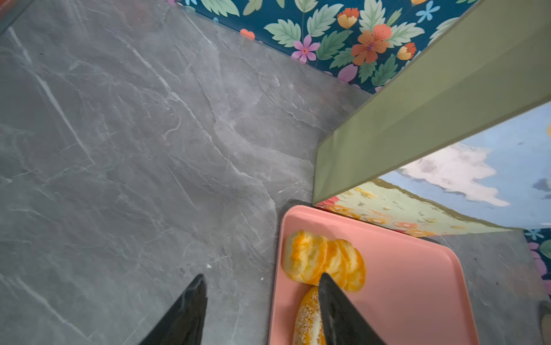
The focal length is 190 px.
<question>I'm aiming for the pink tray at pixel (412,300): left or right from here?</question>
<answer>right</answer>
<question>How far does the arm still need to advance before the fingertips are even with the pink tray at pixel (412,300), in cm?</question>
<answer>13.1 cm</answer>
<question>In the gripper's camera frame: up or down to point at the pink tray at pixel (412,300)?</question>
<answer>down</answer>
